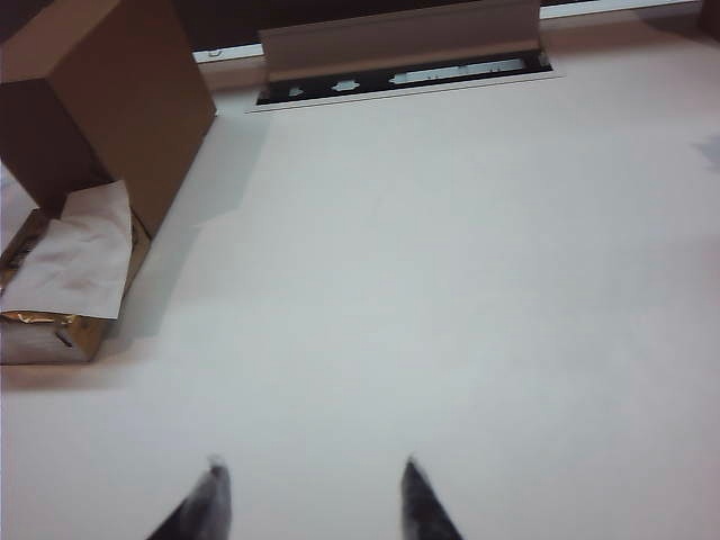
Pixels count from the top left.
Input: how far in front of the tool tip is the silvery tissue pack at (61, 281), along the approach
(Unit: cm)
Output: 27.5
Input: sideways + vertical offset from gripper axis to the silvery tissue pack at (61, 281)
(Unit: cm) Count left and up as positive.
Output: 23.9, -14.1
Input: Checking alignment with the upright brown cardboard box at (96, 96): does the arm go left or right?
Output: left
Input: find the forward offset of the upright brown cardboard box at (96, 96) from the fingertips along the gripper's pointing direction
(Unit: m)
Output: 0.384
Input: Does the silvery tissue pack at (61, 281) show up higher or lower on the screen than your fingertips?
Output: higher
